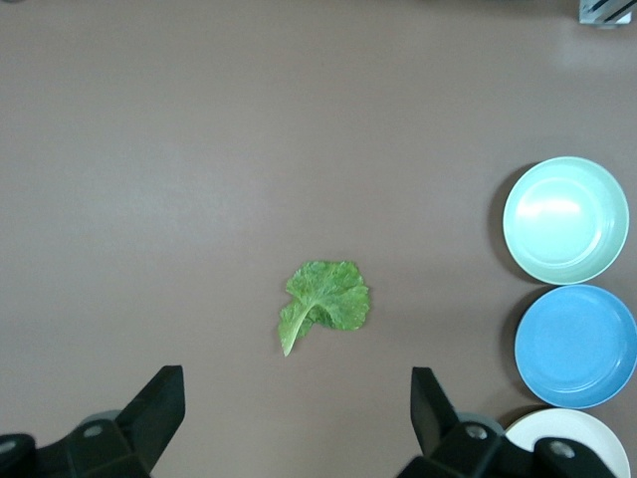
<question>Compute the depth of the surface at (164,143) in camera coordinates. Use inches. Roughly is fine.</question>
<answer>24 in or so.</answer>
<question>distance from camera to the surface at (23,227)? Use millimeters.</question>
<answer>The camera is 604 mm from the surface at (23,227).</answer>
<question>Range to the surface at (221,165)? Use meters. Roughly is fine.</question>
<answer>The depth is 0.61 m.</answer>
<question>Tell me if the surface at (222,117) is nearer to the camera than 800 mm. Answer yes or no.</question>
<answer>yes</answer>
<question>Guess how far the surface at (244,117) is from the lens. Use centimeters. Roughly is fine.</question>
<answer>About 61 cm.</answer>
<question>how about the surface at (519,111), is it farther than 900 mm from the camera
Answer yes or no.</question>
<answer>no</answer>
